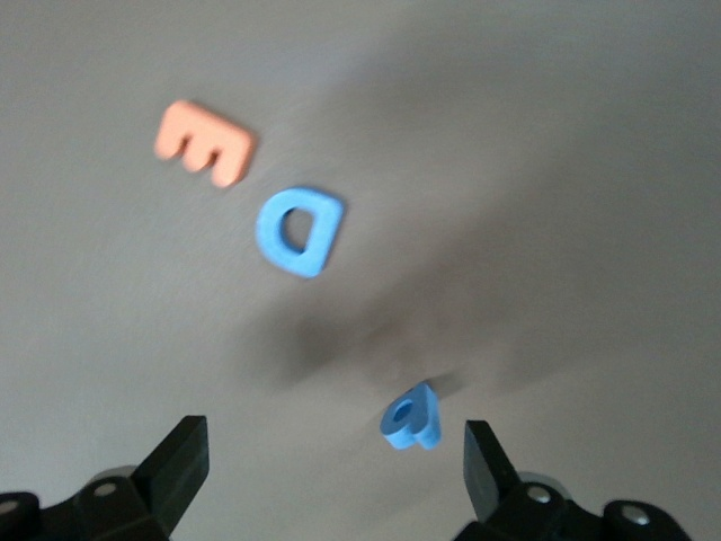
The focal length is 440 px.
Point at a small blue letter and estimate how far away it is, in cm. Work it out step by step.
Position in the image: (306, 262)
Edges: (281, 267), (311, 188)
Size in pixels = √((311 − 281)² + (267 − 188)²) = 85 px
Actual size ≈ 3.3 cm
Depth = focal length × actual size ÷ size in pixels = 440 × 3.3 ÷ 85 = 17.1 cm
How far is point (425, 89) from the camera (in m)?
0.153
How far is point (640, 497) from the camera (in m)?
0.193
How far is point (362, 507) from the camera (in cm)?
20.9
